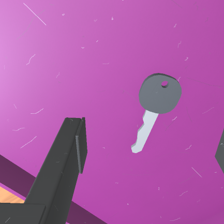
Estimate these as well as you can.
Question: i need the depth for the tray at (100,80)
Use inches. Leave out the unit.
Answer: 4.5

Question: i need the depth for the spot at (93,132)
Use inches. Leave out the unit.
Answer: 5.1

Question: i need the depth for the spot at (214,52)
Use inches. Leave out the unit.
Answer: 4.1

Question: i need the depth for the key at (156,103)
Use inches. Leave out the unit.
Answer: 4.5

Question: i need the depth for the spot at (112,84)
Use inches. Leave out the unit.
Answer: 4.5

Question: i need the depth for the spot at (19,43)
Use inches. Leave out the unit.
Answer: 4.2

